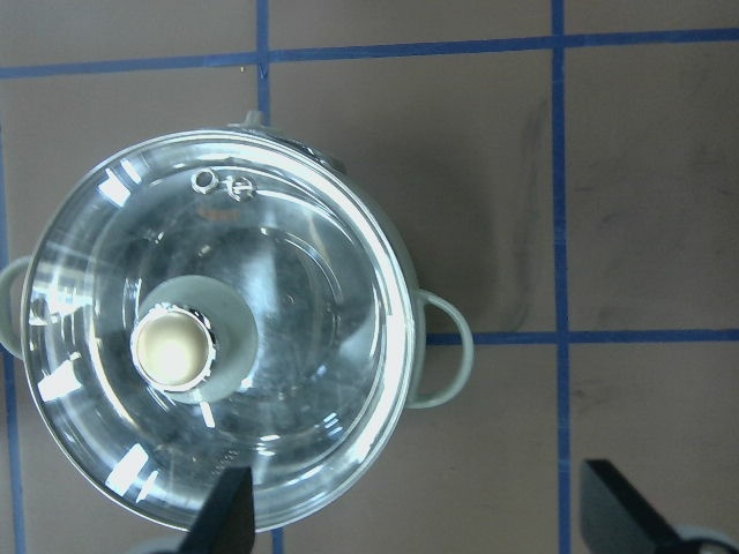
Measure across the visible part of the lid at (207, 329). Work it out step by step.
Physical size ≈ 24.1 cm
Edges: (23, 329), (413, 329)
Size in the image = 413 − 23 = 390 px
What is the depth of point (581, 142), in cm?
43.0
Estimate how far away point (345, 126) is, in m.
0.443
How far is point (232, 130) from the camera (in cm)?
31.4
